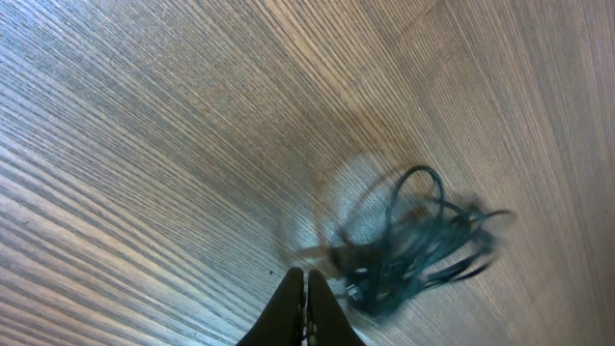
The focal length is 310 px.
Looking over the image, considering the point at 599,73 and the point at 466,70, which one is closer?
the point at 466,70

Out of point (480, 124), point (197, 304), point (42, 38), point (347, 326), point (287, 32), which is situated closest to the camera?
point (347, 326)

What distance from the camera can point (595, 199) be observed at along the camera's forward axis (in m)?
0.372

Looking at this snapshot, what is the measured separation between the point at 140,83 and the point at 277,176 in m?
0.086

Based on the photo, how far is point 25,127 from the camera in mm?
133

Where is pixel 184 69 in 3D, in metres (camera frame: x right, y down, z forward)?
(-0.059, -0.050, 0.151)

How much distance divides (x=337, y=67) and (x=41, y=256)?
0.182 meters

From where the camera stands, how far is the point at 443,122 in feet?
0.760

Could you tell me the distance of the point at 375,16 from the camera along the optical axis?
18.3 cm

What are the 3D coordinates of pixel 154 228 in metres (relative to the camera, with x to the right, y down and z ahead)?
(-0.082, 0.030, 0.169)

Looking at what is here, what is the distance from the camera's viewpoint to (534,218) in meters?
0.327

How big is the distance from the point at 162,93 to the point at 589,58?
35.7 centimetres

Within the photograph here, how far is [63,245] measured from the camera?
0.502 ft

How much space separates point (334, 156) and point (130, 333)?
161 mm

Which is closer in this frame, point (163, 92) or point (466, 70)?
point (163, 92)

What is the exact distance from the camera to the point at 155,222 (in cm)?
16.8

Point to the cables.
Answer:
(409, 240)

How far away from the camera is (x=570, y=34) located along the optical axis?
0.260 meters
